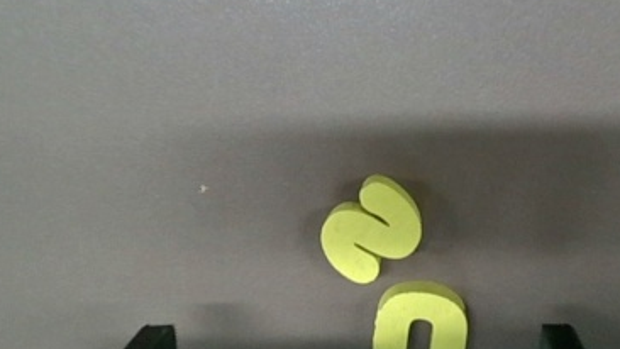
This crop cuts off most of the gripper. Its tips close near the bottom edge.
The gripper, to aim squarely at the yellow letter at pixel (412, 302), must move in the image up.
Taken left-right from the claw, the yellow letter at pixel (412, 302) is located 1.3 cm to the right.
